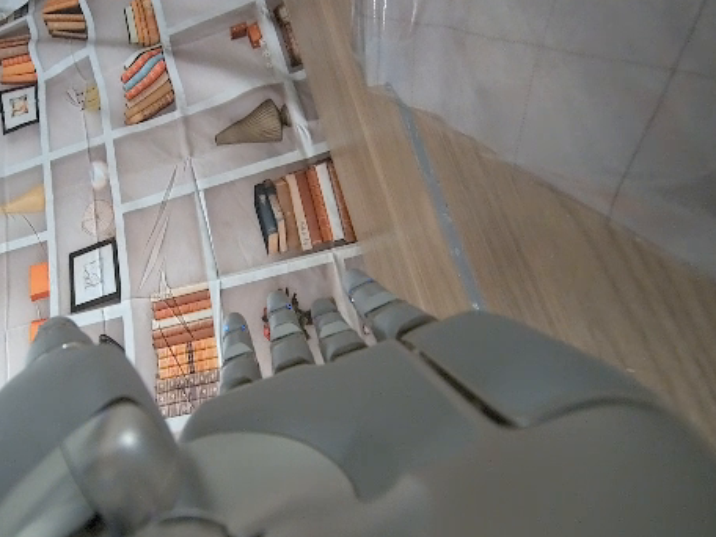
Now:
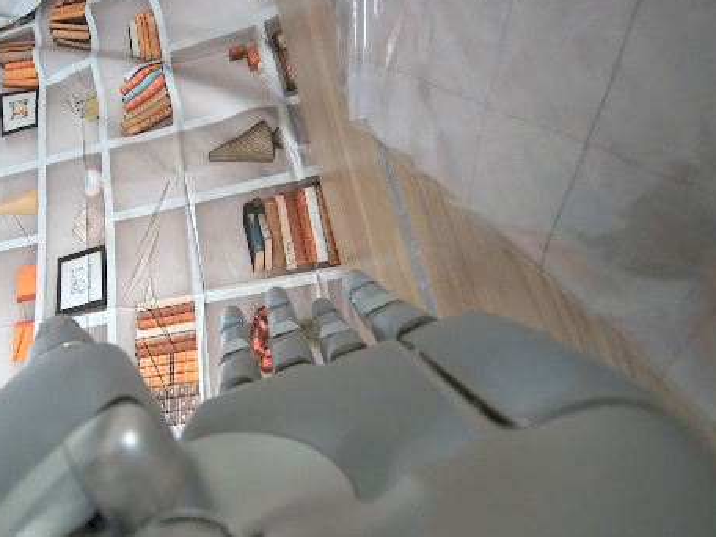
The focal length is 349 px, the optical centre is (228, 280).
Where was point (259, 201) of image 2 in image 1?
[270, 182]
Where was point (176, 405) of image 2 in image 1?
[197, 393]
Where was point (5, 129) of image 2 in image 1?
[7, 127]
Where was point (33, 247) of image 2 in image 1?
[43, 244]
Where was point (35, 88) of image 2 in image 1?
[34, 83]
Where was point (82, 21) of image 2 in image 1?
[77, 10]
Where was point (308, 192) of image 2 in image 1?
[320, 169]
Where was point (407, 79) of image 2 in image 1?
[439, 31]
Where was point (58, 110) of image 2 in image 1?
[59, 104]
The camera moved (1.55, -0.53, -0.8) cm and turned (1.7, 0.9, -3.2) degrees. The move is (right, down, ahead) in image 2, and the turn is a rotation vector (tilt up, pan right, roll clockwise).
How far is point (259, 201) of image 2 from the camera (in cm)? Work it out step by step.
In image 1: (270, 182)
Lens distortion: small, but non-square pixels can throw off triangulation
Depth ≈ 60.8 cm
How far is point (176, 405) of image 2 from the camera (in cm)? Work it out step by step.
In image 1: (197, 393)
Lens distortion: small, but non-square pixels can throw off triangulation
Depth ≈ 54.1 cm
